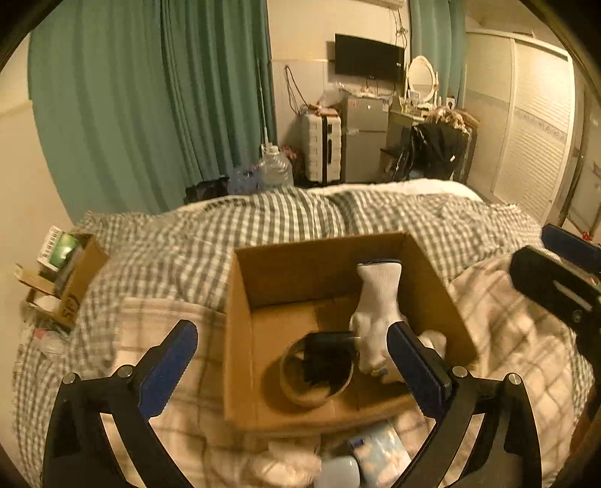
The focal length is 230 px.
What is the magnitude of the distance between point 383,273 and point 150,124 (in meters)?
1.715

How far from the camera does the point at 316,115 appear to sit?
5.151 ft

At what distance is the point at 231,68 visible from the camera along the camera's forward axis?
58.23 inches

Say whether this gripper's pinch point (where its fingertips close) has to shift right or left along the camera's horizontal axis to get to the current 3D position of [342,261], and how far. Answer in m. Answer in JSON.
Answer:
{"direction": "right", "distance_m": 0.063}

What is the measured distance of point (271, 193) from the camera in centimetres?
50.1

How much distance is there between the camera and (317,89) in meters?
1.703

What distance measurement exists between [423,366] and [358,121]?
1.984 m

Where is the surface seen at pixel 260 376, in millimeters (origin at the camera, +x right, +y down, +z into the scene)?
(-37, 141, 246)

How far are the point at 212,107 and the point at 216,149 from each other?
43.1 cm

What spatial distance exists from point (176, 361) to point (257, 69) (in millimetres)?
2304

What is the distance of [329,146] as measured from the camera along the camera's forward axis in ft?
5.553

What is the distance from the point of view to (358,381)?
0.234m

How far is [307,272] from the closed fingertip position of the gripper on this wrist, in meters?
0.157

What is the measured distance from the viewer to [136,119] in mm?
990

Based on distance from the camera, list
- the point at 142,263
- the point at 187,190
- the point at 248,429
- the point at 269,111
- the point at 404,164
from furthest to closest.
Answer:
1. the point at 187,190
2. the point at 269,111
3. the point at 404,164
4. the point at 142,263
5. the point at 248,429

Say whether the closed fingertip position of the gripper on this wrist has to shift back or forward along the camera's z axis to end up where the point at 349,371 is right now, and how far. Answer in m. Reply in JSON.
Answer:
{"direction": "forward", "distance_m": 0.085}

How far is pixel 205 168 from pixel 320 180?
1147 millimetres

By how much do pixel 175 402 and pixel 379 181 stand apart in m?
1.788

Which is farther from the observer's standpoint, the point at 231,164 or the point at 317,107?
the point at 231,164

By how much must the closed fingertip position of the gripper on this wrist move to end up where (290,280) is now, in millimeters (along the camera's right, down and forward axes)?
(-2, -5, 160)

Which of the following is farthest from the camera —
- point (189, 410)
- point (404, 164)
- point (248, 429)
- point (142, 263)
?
point (404, 164)

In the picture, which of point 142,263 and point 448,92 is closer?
point 142,263

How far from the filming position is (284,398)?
22.7 centimetres

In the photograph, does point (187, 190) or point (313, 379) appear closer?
point (313, 379)

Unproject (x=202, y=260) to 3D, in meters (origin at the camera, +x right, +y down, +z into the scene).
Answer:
(-0.130, 0.005, 0.319)

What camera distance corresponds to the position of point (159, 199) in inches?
54.75

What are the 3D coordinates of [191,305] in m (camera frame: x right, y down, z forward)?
(-0.124, 0.060, 0.263)
